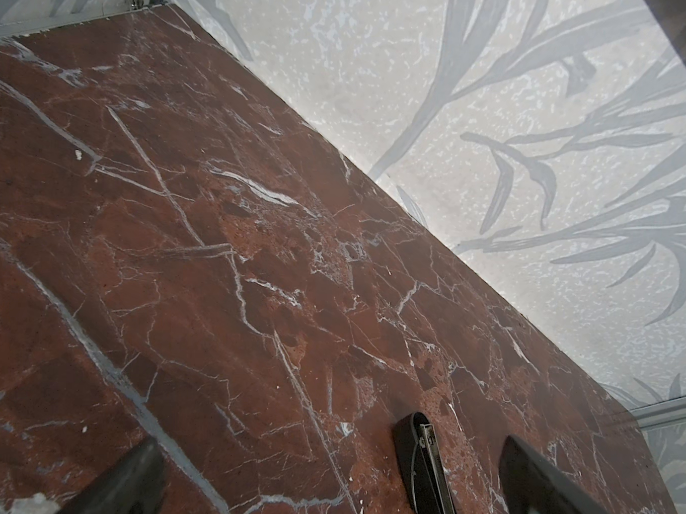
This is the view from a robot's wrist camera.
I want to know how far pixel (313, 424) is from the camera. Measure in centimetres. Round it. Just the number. 25
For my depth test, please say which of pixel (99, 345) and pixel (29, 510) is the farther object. pixel (99, 345)
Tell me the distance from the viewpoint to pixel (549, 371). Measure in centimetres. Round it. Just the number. 59
